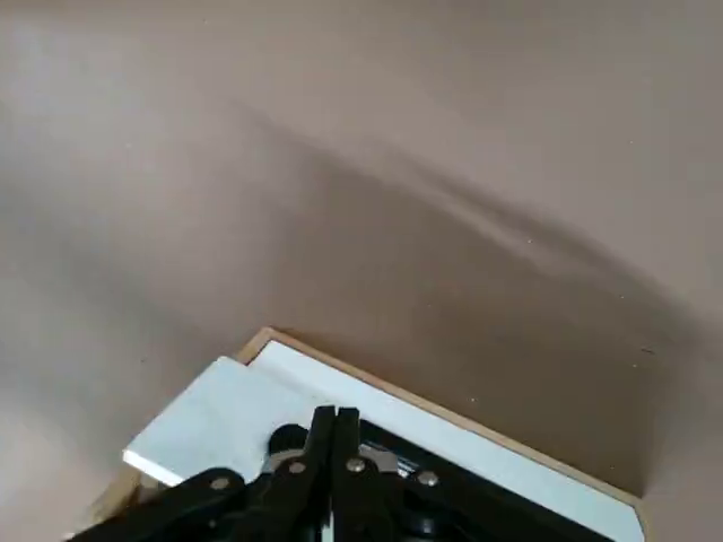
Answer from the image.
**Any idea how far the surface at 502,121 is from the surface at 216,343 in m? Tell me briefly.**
0.306 m

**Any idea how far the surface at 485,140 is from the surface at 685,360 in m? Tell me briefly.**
0.209 m

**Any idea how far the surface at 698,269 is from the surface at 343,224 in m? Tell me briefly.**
0.241 m

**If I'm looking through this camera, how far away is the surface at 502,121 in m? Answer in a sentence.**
The depth is 0.280 m.

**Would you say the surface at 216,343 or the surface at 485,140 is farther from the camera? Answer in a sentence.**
The farther one is the surface at 216,343.

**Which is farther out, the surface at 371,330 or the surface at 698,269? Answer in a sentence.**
The more distant is the surface at 371,330.

